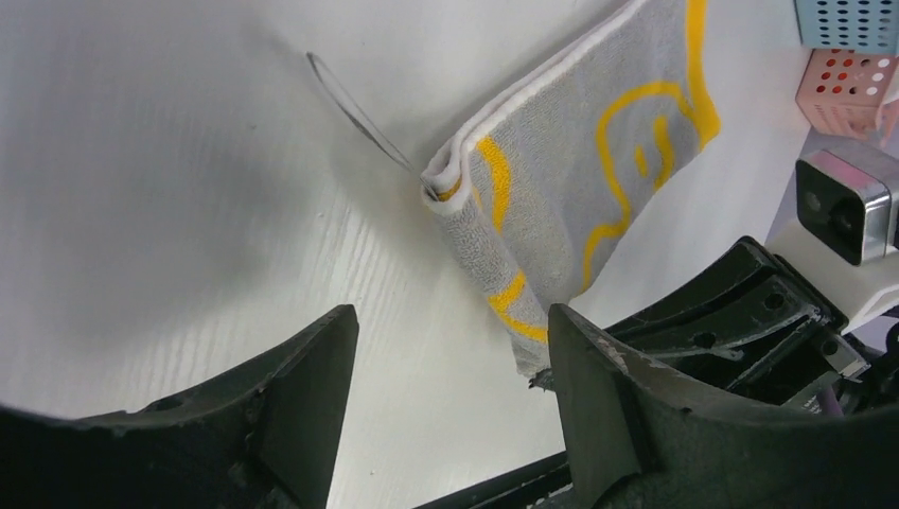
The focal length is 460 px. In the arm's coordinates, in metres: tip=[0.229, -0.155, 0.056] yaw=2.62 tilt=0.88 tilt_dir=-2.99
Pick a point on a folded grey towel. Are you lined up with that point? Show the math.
Folded grey towel: pixel (593, 159)
Going straight down, the gripper lands at: (366, 269)
Offset right in the image: about 0.151 m
Offset up in the image: about 0.026 m
Image right, in the arm's axes = (cos(yaw), sin(yaw)) = (cos(2.62), sin(2.62)) = (-0.867, 0.498)
Image up, in the arm's axes = (-sin(yaw), cos(yaw)) = (-0.498, -0.867)
Move = offset right * image right + offset up * image up = 0.151 * (-0.867, 0.498) + 0.026 * (-0.498, -0.867) = (-0.144, 0.053) m
New position = tip + move = (0.229, -0.155) + (-0.144, 0.053) = (0.085, -0.102) m
Distance to move = sqrt((-0.144)^2 + 0.053^2) = 0.153 m
Lined up (within 0.02 m)? 0.153 >= 0.02, so no
